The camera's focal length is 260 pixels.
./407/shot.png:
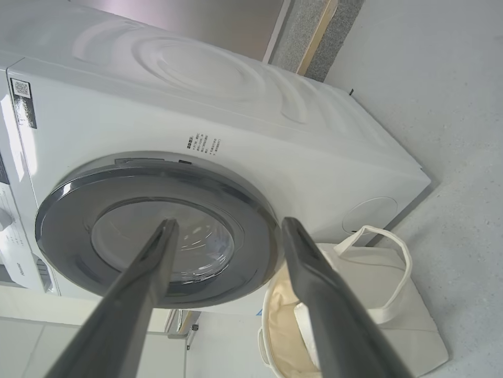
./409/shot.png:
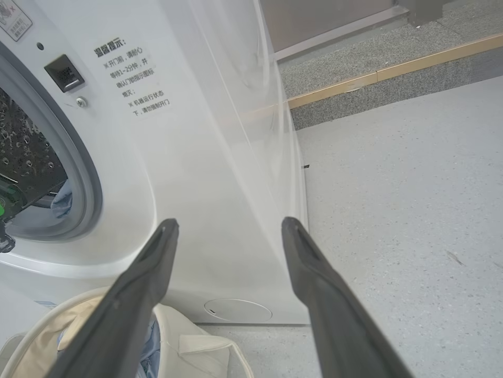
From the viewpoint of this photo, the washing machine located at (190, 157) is 200 mm away.
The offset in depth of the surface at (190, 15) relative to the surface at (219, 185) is -58 mm.
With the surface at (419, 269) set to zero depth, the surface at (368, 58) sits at 357 mm.
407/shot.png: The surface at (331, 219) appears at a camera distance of 537 mm.
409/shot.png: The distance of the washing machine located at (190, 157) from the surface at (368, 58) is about 831 mm.
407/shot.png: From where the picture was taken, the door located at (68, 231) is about 443 mm away.
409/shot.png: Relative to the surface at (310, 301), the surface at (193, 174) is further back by 133 mm.
